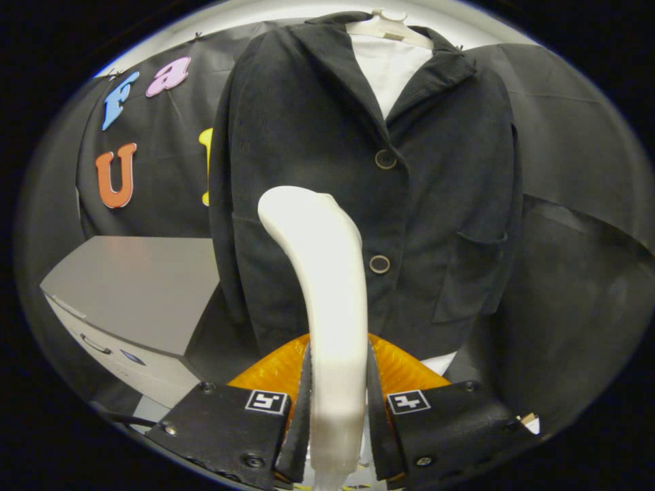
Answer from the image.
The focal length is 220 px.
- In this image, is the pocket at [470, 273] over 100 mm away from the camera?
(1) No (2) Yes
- 2
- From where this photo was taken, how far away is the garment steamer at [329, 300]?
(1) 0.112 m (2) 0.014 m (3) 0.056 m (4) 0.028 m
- 1
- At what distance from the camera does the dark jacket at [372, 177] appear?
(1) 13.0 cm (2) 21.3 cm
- 2
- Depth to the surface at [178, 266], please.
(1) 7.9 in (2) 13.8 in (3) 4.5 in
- 2
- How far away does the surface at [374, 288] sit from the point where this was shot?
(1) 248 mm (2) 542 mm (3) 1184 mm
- 1
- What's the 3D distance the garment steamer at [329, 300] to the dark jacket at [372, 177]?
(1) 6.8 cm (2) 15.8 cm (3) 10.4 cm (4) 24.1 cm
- 2
